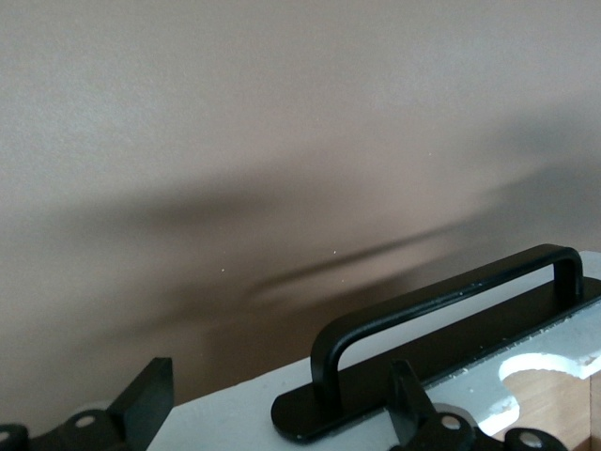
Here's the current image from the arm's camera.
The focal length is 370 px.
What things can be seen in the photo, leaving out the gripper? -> A black handle, a white panel and a brownish surface
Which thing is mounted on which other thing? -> The black handle is on the white panel
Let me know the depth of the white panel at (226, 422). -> 15.9 cm
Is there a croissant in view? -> No, there is no croissant in view.
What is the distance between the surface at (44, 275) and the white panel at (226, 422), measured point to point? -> 15.9 cm
